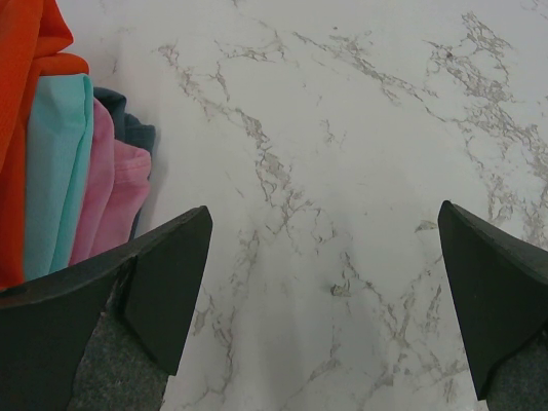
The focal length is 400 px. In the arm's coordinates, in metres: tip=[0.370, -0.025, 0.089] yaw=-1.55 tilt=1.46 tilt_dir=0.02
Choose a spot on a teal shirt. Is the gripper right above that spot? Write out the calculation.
Teal shirt: pixel (61, 122)
Spot straight below the gripper: (324, 280)
Gap right in the picture ≈ -0.117 m
Gap up in the picture ≈ 0.047 m
Picture right, in the arm's axes = (cos(yaw), sin(yaw)) = (cos(-1.55), sin(-1.55)) = (0.021, -1.000)
Picture up, in the arm's axes = (-sin(yaw), cos(yaw)) = (1.000, 0.021)
Move = gap right * picture right + gap up * picture up = -0.117 * (0.021, -1.000) + 0.047 * (1.000, 0.021) = (0.045, 0.118) m
Target = tip + move = (0.370, -0.025) + (0.045, 0.118) = (0.415, 0.093) m
Length of the move = sqrt(0.045^2 + 0.118^2) = 0.126 m
Lined up (within 0.02 m)? 0.126 >= 0.02, so no
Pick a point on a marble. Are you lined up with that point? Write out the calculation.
Marble: pixel (339, 76)
Spot straight below the gripper: (324, 280)
Gap right in the picture ≈ 0.010 m
Gap up in the picture ≈ 0.143 m
Picture right, in the arm's axes = (cos(yaw), sin(yaw)) = (cos(-1.55), sin(-1.55)) = (0.021, -1.000)
Picture up, in the arm's axes = (-sin(yaw), cos(yaw)) = (1.000, 0.021)
Move = gap right * picture right + gap up * picture up = 0.010 * (0.021, -1.000) + 0.143 * (1.000, 0.021) = (0.143, -0.007) m
Target = tip + move = (0.370, -0.025) + (0.143, -0.007) = (0.513, -0.032) m
Length of the move = sqrt(0.143^2 + (-0.007)^2) = 0.143 m
Lined up (within 0.02 m)? 0.143 >= 0.02, so no
